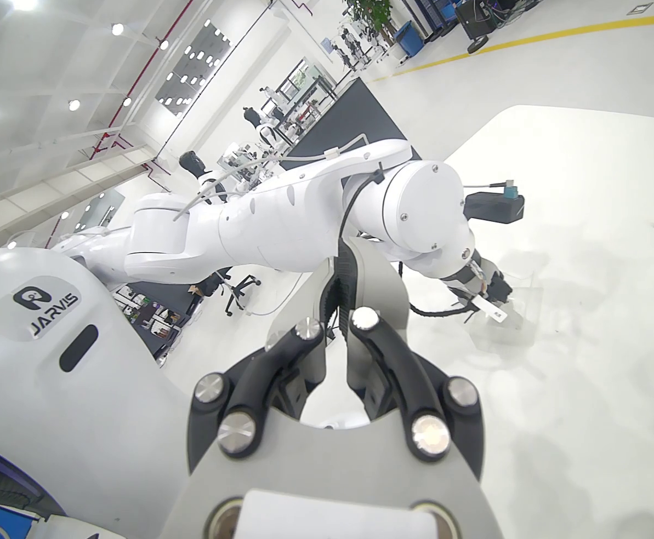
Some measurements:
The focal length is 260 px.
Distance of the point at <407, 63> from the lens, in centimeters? approximately 452.0 cm
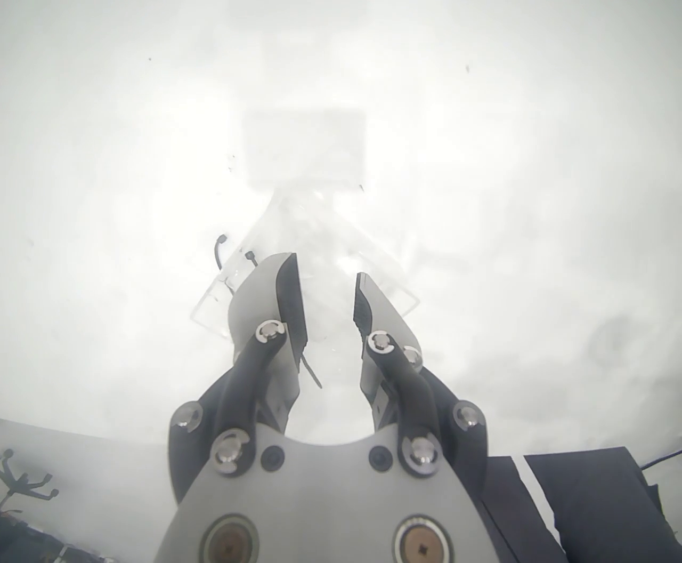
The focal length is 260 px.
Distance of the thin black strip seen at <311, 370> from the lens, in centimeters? approximately 21.5 cm
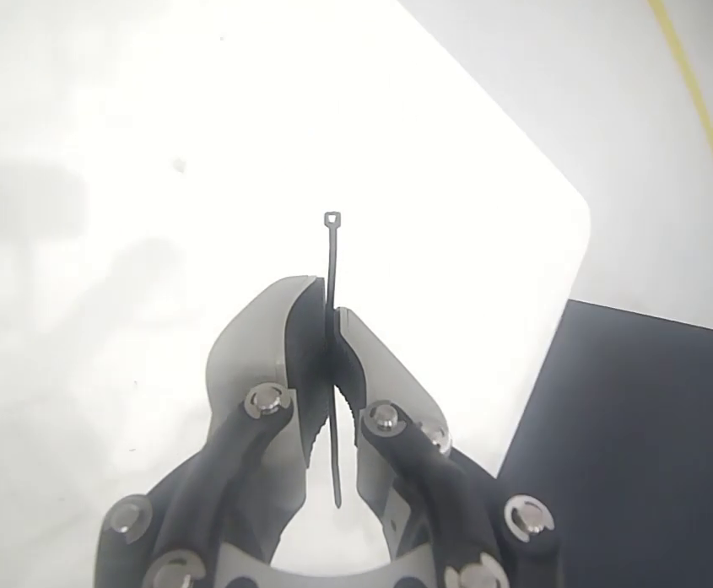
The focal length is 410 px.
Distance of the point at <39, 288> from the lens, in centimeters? approximately 20.9 cm
